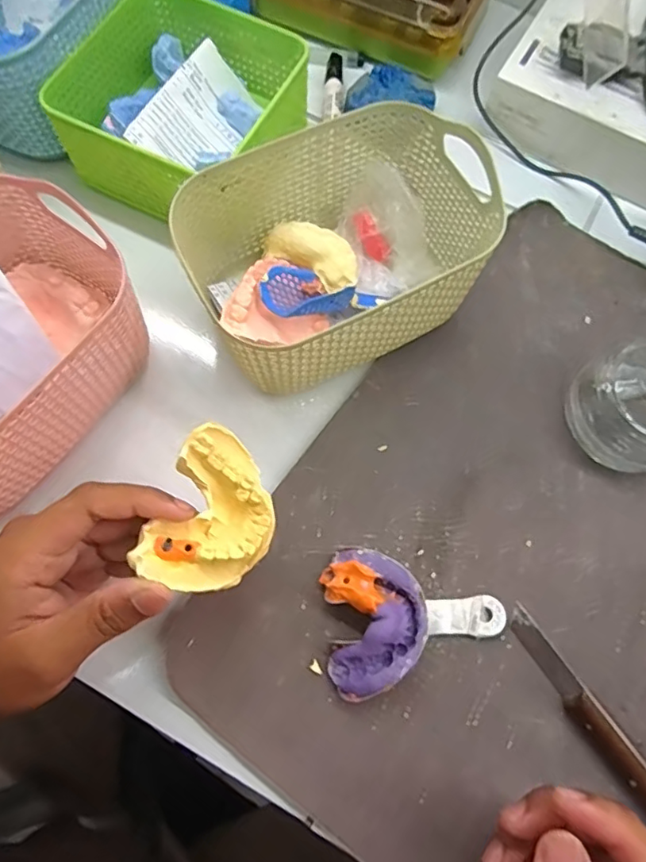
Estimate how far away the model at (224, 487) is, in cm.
25.7
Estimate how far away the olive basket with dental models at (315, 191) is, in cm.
32.8
